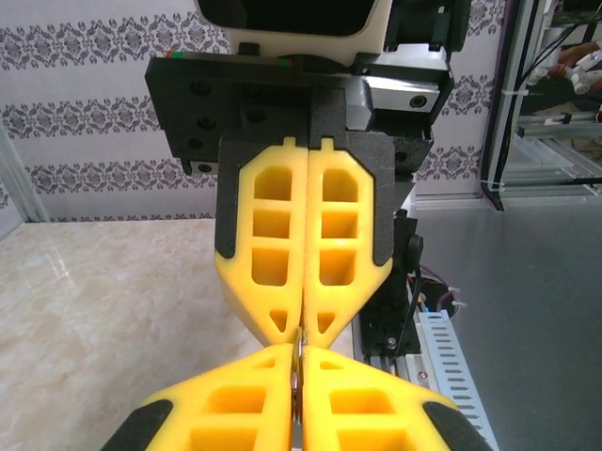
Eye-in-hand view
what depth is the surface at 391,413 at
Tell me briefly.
I'd estimate 6.2 cm.
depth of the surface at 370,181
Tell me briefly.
I'd say 11.1 cm.
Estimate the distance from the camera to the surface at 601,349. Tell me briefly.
Estimated at 43.1 cm.
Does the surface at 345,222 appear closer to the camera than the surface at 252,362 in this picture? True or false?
False.
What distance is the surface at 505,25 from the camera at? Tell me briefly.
Its depth is about 60.1 cm.
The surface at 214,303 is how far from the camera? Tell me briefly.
It's roughly 54.9 cm from the lens.
